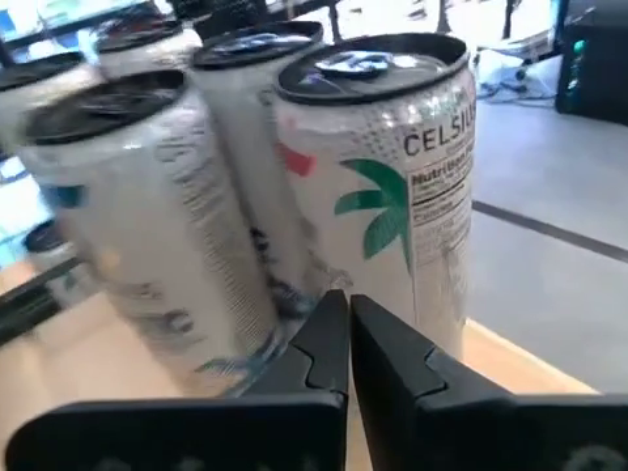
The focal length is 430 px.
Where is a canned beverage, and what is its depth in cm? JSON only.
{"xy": [374, 106], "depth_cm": 10.0}
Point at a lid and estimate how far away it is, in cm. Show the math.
Location: (370, 69)
Edges: (275, 85), (466, 53)
Span in pixels = √((466 - 275)² + (85 - 53)²) = 194 px
Actual span ≈ 5.2 cm
Distance from the camera = focal length × actual span / span in pixels = 430 × 5.2 / 194 = 11.5 cm
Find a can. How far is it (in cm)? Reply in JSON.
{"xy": [22, 87], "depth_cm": 18.8}
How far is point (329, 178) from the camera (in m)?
0.109
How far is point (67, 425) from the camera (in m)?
0.034
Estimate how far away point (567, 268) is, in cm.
153.4
